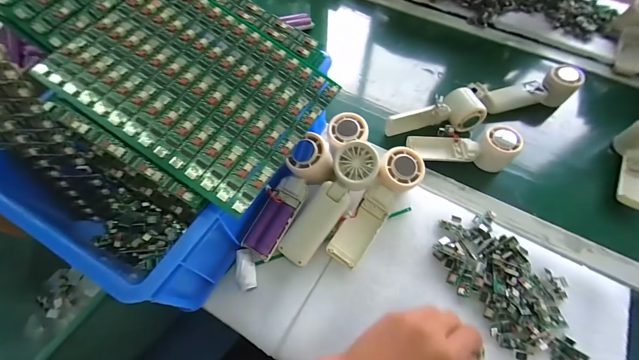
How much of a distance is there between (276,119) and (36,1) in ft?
0.897

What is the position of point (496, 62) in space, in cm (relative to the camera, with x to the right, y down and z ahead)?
(45.0, -29.9, 73.9)

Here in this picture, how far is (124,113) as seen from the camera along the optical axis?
0.807ft

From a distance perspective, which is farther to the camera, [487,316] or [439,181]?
[439,181]

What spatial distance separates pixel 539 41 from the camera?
668mm

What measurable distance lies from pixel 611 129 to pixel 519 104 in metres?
0.229

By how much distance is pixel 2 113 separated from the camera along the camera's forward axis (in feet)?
0.882

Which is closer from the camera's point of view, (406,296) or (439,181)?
(406,296)

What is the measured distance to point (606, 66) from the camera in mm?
615

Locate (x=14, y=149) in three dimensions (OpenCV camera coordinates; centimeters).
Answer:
(-31.4, -3.1, 29.9)

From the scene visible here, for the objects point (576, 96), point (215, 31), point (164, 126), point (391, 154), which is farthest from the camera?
point (576, 96)

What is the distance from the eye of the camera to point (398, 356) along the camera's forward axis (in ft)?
0.728

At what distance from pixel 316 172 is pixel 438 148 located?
24.9 centimetres

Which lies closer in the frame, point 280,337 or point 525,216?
point 280,337

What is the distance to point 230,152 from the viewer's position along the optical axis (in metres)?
0.250

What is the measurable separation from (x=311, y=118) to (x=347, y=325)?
22.4 centimetres

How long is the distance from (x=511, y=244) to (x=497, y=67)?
585mm

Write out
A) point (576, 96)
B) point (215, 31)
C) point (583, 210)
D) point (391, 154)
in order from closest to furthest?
point (215, 31), point (391, 154), point (583, 210), point (576, 96)

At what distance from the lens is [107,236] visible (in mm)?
334

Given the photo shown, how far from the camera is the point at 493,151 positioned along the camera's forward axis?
441mm

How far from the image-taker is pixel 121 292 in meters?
0.226

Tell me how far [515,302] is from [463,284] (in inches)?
2.19

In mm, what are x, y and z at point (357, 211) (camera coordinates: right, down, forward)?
(48, 40, 372)
